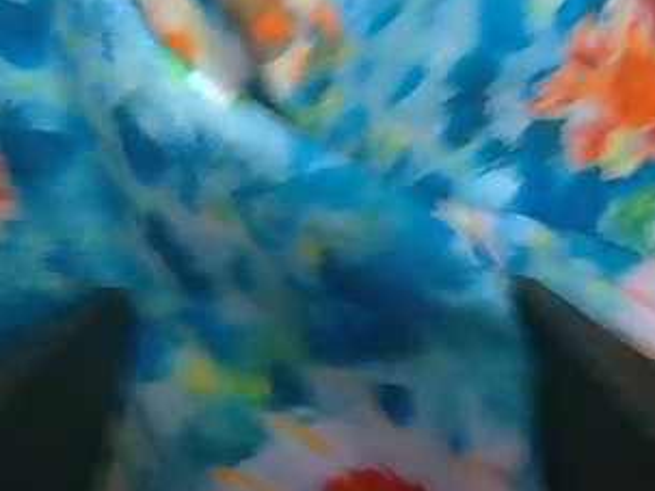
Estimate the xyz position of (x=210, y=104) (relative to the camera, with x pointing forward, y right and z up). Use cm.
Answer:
(11.9, -1.6, 2.0)

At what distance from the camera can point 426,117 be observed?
134 millimetres

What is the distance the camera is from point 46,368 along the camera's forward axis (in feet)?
0.37

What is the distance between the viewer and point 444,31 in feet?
0.41

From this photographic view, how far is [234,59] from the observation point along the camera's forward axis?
0.398 feet

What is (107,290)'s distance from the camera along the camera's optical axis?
0.14 metres

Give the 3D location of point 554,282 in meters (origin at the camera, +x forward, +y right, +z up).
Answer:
(0.134, 0.036, -0.006)

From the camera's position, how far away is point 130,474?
14.9cm

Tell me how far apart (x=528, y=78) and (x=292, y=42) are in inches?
1.62

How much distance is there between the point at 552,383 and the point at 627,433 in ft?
0.10

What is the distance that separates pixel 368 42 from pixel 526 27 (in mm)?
25

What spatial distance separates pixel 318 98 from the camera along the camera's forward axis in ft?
0.41

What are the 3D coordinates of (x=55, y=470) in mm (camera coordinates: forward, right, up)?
(118, -37, -30)

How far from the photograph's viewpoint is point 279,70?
0.12 meters

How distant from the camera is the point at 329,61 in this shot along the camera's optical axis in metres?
0.12

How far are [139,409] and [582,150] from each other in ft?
0.29

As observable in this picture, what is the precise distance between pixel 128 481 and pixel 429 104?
0.08 metres
